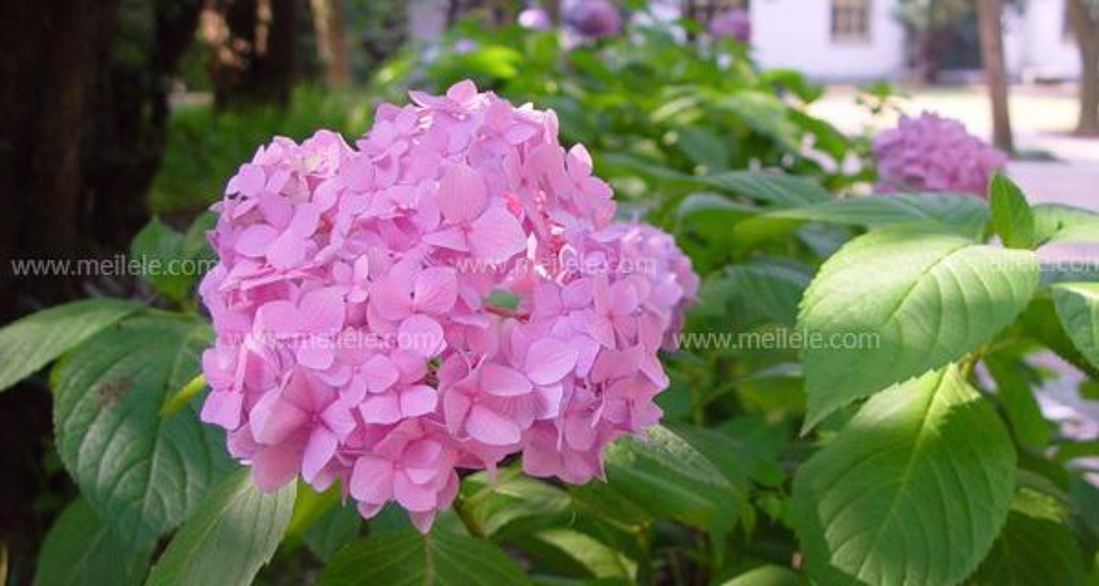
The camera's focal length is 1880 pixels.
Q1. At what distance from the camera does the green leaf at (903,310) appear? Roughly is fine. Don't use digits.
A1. seventy-four centimetres

